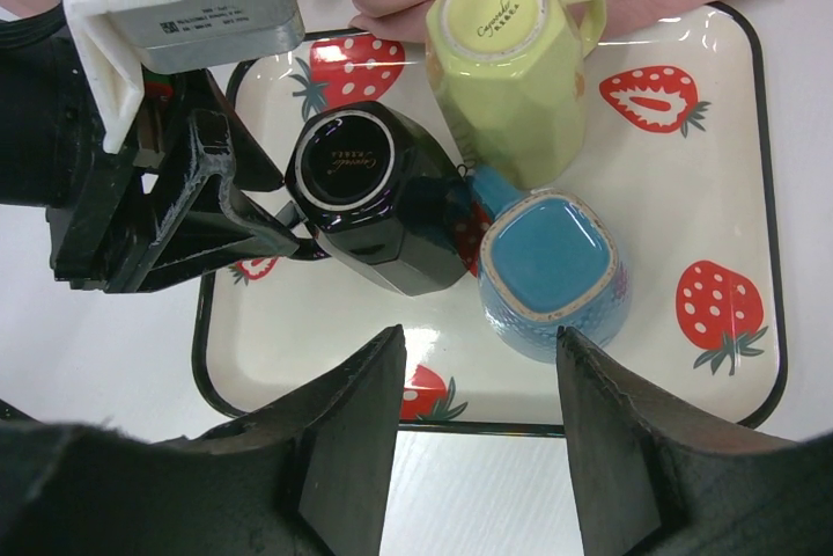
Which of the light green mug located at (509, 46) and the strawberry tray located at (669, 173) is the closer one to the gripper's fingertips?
the light green mug
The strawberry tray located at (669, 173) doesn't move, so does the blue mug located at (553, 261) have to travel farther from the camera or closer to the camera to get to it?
farther
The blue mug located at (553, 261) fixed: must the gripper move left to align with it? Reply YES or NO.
NO
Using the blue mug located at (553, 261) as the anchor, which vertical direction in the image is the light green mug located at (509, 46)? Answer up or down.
up
